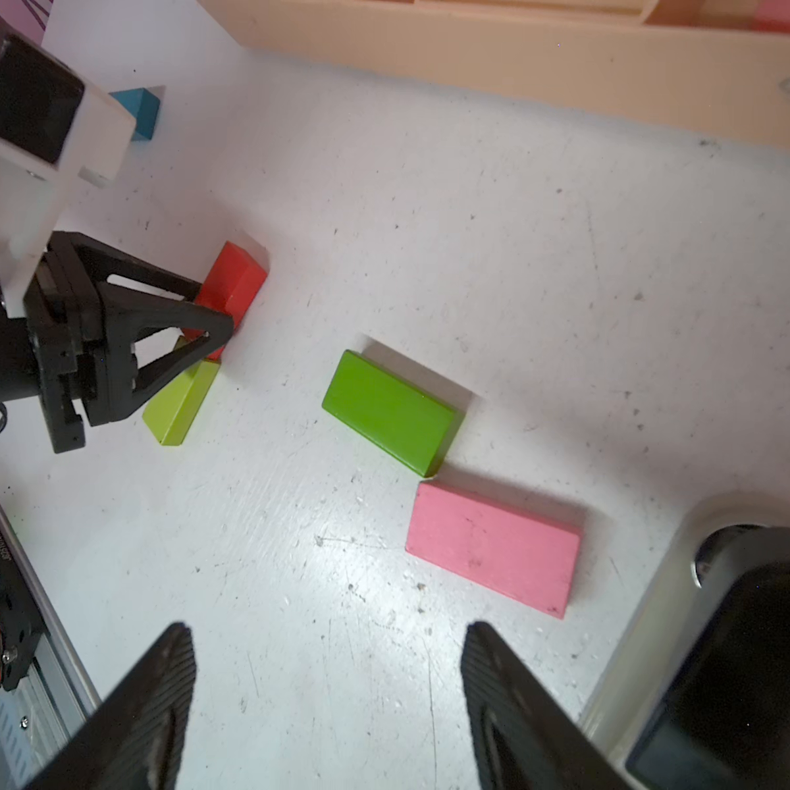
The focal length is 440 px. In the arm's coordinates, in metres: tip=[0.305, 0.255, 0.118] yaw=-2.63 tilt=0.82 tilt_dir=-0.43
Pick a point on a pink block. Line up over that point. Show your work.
Pink block: at (494, 546)
Going straight down, the gripper lands at: (464, 570)
Error right in the picture: about 0.012 m
Error up in the picture: about 0.009 m
Picture right, in the arm's axes = (cos(yaw), sin(yaw)) = (cos(-2.63), sin(-2.63)) = (-0.872, -0.490)
Picture up, in the arm's axes = (-sin(yaw), cos(yaw)) = (0.490, -0.872)
Move = error right * picture right + error up * picture up = 0.012 * (-0.872, -0.490) + 0.009 * (0.490, -0.872) = (-0.006, -0.014) m
Goal = tip + move = (0.305, 0.255) + (-0.006, -0.014) = (0.299, 0.241) m
Length of the move = sqrt((-0.006)^2 + (-0.014)^2) = 0.015 m
Already lined up (within 0.02 m)? 0.015 < 0.02, so yes
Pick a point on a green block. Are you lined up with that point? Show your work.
Green block: at (388, 410)
Going straight down, the gripper lands at: (464, 570)
Error right in the picture: about -0.031 m
Error up in the picture: about 0.060 m
Picture right, in the arm's axes = (cos(yaw), sin(yaw)) = (cos(-2.63), sin(-2.63)) = (-0.872, -0.490)
Picture up, in the arm's axes = (-sin(yaw), cos(yaw)) = (0.490, -0.872)
Move = error right * picture right + error up * picture up = -0.031 * (-0.872, -0.490) + 0.060 * (0.490, -0.872) = (0.056, -0.037) m
Goal = tip + move = (0.305, 0.255) + (0.056, -0.037) = (0.361, 0.218) m
Length of the move = sqrt(0.056^2 + (-0.037)^2) = 0.067 m
Lined up (within 0.02 m)? 0.067 >= 0.02, so no
